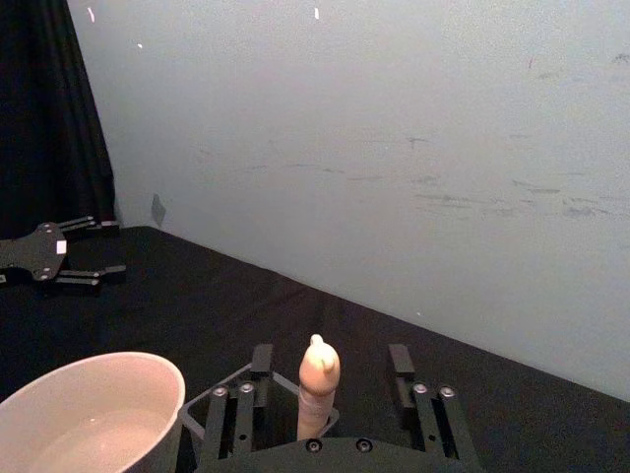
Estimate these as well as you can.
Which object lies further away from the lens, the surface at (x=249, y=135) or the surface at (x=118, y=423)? the surface at (x=249, y=135)
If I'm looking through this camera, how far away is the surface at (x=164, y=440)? 24.3 centimeters
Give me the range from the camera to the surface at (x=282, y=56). 50.0 centimeters
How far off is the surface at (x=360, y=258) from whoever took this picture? 51.0 centimeters
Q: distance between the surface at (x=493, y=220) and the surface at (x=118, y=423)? 38.3 centimeters
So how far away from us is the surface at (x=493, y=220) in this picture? 38.2 centimeters
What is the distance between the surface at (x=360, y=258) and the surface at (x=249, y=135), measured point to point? 25.2 centimeters
